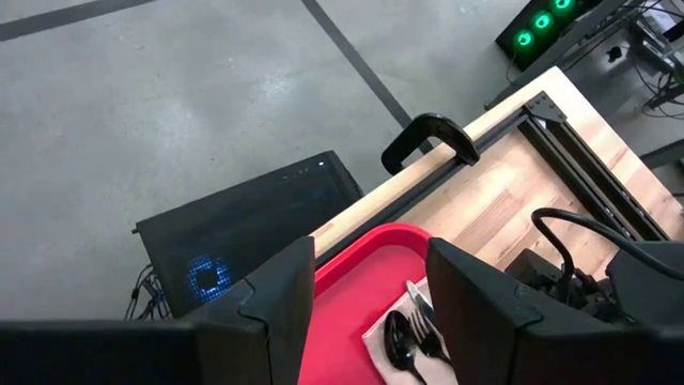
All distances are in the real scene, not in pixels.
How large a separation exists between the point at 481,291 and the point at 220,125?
138.3 centimetres

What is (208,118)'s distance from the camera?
4.338 ft

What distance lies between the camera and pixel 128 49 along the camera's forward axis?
132.4cm

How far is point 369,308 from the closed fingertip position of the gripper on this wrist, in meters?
0.29

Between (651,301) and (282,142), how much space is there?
4.148 feet

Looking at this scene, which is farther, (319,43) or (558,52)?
(319,43)

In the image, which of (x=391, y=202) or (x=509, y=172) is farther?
(x=509, y=172)

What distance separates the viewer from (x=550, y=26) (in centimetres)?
173.2

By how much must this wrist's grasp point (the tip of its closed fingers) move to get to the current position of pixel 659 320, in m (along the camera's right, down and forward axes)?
(0.199, 0.063, 0.117)

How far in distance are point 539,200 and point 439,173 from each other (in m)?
0.17

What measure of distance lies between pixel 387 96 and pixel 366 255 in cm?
134.2

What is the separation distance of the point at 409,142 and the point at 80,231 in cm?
110.4

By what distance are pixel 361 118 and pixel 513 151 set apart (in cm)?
105.7

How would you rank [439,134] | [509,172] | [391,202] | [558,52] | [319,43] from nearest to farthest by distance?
[391,202]
[439,134]
[509,172]
[558,52]
[319,43]

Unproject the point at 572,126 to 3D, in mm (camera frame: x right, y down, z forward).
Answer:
(389, -118, 585)

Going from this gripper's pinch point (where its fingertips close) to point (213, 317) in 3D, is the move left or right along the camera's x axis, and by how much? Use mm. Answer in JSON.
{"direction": "left", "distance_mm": 33}

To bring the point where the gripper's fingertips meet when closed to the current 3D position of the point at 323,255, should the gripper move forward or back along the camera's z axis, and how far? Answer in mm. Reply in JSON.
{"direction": "forward", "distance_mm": 258}

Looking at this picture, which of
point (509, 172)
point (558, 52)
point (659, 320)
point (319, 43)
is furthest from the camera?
point (319, 43)

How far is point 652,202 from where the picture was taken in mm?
577

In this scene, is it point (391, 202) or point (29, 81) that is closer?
point (391, 202)

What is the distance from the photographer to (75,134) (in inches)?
46.06

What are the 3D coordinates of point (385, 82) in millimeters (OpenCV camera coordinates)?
(194, -536, 1639)

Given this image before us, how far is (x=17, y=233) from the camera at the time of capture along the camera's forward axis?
103.0cm

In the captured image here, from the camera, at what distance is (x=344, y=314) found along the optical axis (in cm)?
36.8

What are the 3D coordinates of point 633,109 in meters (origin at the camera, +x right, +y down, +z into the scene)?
(1.667, -0.498, 1.975)

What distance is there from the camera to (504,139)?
20.82 inches

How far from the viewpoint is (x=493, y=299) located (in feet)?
0.22
